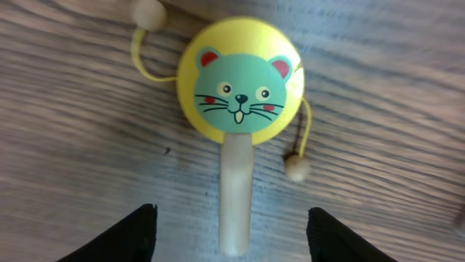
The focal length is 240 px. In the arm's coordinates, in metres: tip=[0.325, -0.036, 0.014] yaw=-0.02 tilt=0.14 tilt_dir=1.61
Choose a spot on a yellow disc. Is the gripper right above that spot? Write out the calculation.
Yellow disc: pixel (241, 70)
Where the gripper would land: (231, 201)
Gap right in the image ≈ 0.003 m
Gap up in the image ≈ 0.056 m
Image right, in the arm's axes = (cos(yaw), sin(yaw)) = (cos(-0.02), sin(-0.02)) = (1.000, -0.020)
Image up, in the arm's axes = (-sin(yaw), cos(yaw)) = (0.020, 1.000)
Move = gap right · image right + gap up · image up = 0.003 · (1.000, -0.020) + 0.056 · (0.020, 1.000) = (0.004, 0.056) m
New position = tip + move = (0.325, -0.036) + (0.004, 0.056) = (0.329, 0.020) m
Distance to move = √(0.004² + 0.056²) = 0.056 m
Lined up (within 0.02 m)? 0.056 ≥ 0.02, so no
